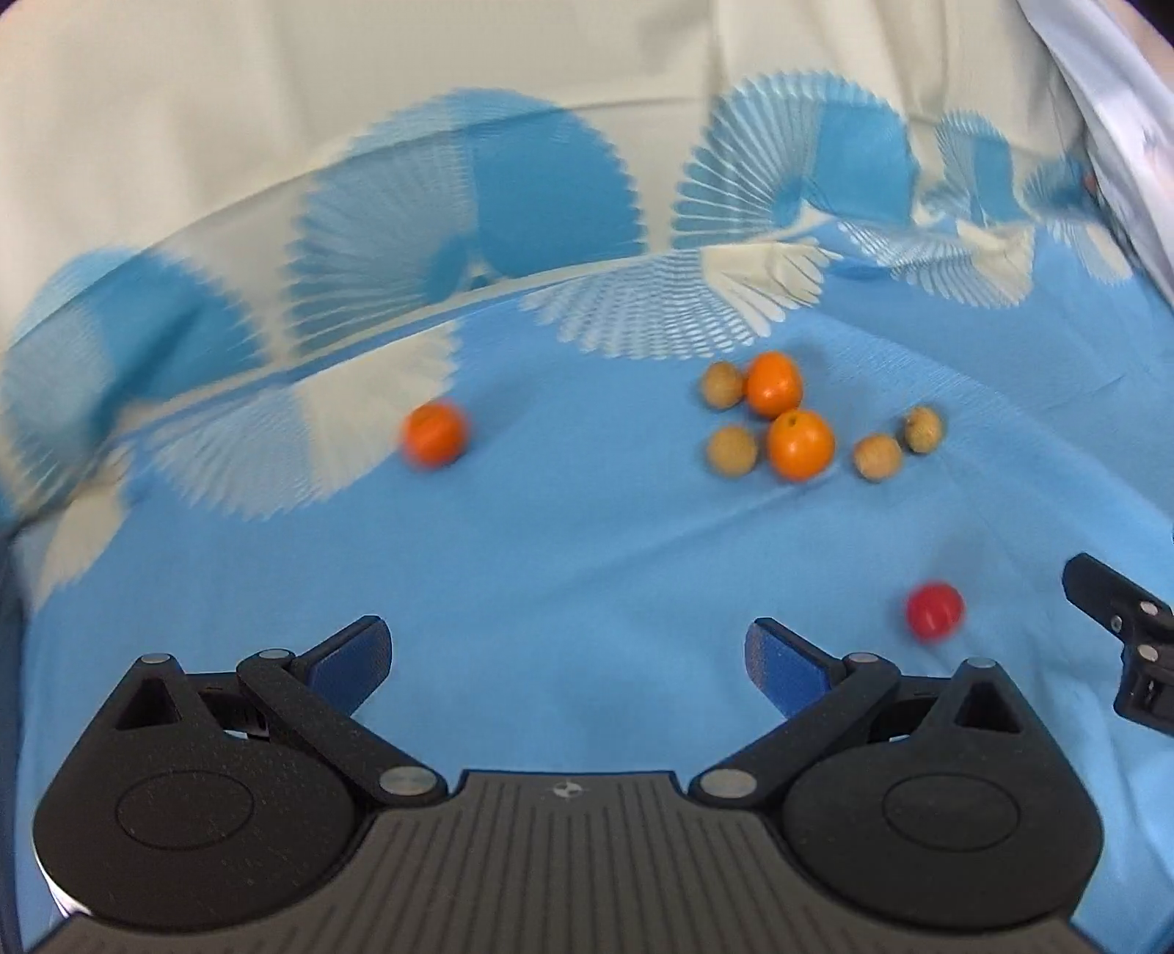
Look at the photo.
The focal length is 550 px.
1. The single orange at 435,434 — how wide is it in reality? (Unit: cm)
around 4.1 cm
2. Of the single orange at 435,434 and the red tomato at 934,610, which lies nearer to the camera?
the red tomato
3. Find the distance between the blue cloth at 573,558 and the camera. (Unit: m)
around 0.274 m
